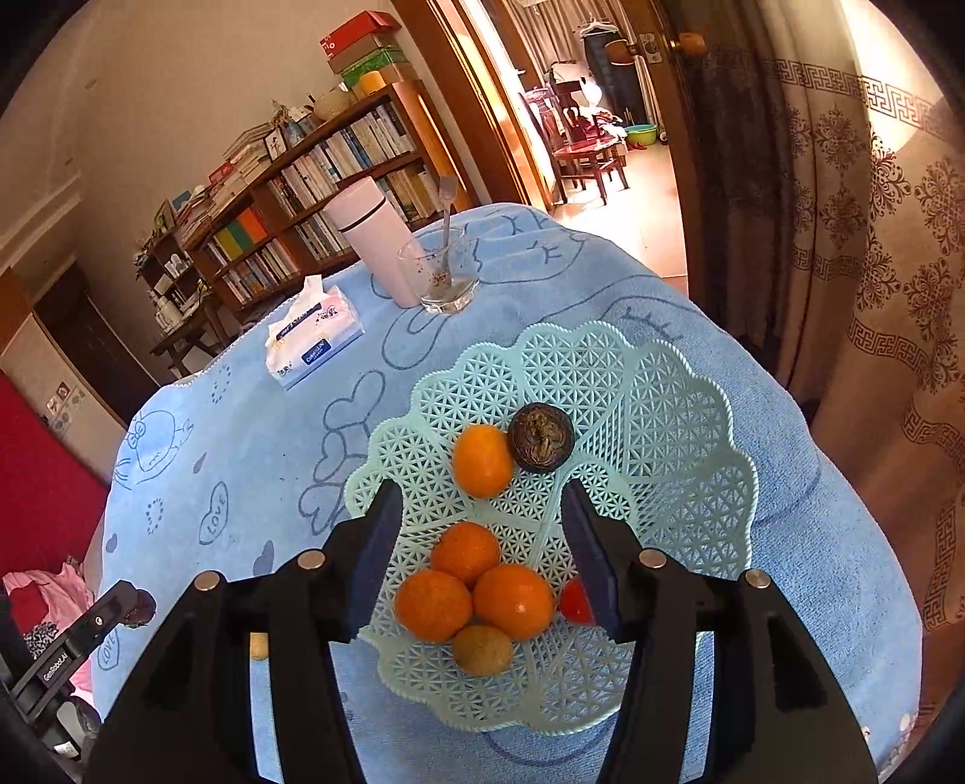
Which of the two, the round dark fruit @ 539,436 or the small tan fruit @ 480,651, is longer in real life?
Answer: The round dark fruit
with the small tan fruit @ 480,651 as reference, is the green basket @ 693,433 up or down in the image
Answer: Up
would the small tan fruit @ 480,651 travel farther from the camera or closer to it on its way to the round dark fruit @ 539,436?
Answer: Farther
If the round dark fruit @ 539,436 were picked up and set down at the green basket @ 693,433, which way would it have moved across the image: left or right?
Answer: Right
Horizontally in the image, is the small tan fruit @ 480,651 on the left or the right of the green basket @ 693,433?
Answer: Left
